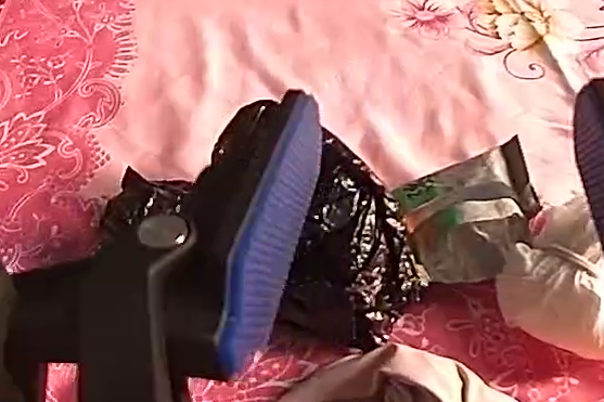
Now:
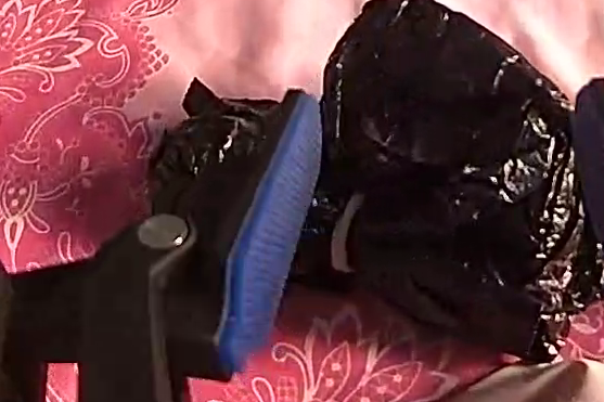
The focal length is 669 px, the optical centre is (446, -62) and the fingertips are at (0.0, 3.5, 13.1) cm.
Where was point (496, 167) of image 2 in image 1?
[318, 210]
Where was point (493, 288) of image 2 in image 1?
[325, 290]
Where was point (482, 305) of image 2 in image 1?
[320, 303]
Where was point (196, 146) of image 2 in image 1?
[131, 207]
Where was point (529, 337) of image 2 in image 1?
[351, 326]
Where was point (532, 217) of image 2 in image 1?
[347, 243]
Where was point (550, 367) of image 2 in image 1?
[374, 351]
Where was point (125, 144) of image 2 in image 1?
[82, 216]
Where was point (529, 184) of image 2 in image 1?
[341, 221]
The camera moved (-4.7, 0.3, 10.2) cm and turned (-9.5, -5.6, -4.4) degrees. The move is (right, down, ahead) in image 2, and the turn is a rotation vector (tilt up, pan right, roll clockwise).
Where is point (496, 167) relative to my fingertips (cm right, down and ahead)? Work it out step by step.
Same point in image 1: (318, 210)
Lens distortion: too large to triangulate
Estimated depth ~ 17.4 cm
Right of the camera ~ 1.3 cm
Down from the camera ~ 6.2 cm
From the fingertips = (right, down, depth) - fingertips = (1.3, 6.2, 17.4) - (0.0, 3.5, 13.1) = (1.3, 2.7, 4.3) cm
Between the fingers? no
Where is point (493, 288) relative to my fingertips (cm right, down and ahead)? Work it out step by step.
Same point in image 1: (325, 290)
Lens distortion: too large to triangulate
Estimated depth ~ 16.5 cm
Right of the camera ~ 1.3 cm
Down from the camera ~ 9.6 cm
From the fingertips = (right, down, depth) - fingertips = (1.3, 9.6, 16.5) - (0.0, 3.5, 13.1) = (1.3, 6.1, 3.4) cm
Between the fingers? no
